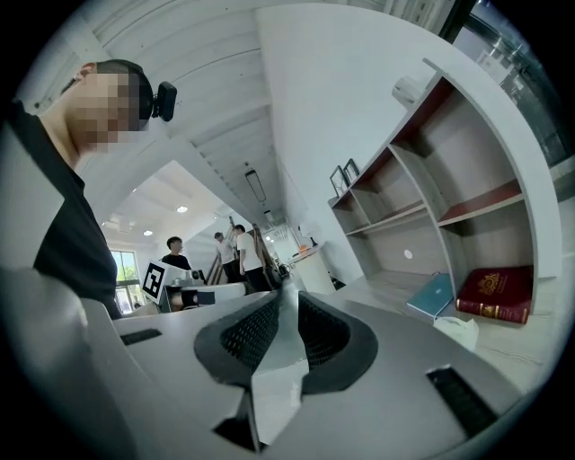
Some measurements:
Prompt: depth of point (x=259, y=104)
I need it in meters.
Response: 1.200 meters, roughly.

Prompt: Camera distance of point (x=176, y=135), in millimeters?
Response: I'd estimate 1095 millimeters.

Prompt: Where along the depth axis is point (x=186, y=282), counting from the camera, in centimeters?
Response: Its depth is about 20.1 centimeters.

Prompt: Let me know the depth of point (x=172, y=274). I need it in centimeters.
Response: Roughly 19.6 centimeters.

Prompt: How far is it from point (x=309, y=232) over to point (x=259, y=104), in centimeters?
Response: Approximately 170.8 centimeters.

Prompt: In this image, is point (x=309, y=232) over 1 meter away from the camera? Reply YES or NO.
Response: YES.

